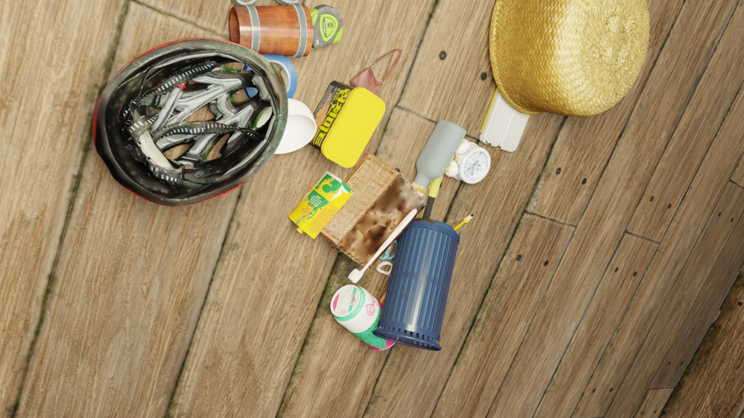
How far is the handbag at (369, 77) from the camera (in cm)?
98.2
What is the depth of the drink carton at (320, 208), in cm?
99.8
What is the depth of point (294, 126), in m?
0.861
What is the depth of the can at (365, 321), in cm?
115.0
